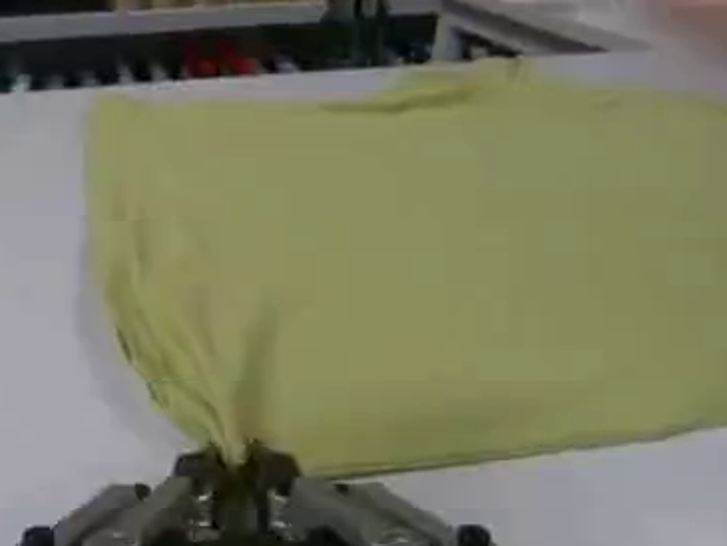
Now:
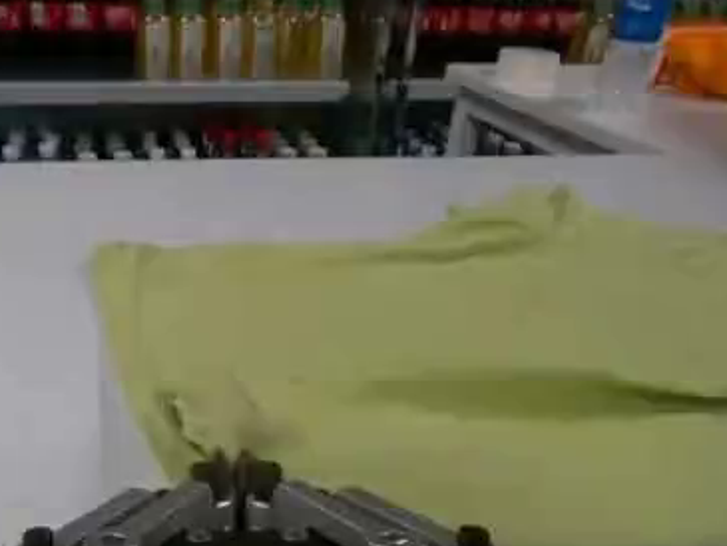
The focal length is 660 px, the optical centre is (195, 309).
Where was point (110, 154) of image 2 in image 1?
[84, 84]
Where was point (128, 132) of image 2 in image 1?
[102, 70]
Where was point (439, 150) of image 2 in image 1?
[418, 63]
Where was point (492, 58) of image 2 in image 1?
out of view
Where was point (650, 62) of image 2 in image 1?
out of view
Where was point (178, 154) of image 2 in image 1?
[155, 87]
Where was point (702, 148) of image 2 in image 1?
[695, 42]
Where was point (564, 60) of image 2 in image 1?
out of view
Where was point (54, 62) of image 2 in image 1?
out of view
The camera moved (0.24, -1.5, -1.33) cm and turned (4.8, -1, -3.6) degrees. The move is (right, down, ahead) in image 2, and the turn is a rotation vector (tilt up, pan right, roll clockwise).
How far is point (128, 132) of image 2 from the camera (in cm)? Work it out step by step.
Same point in image 1: (102, 70)
Lens distortion: small
Without the rotation = (102, 70) rotated by (-4.8, 1, 3.6) degrees = (129, 126)
Parallax in y = 126 - 132 = -6 px, too small to triangulate
Depth ≈ 151.8 cm
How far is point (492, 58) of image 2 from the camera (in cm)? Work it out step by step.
Same point in image 1: out of view, so can't triangulate
Depth ≈ 144.5 cm
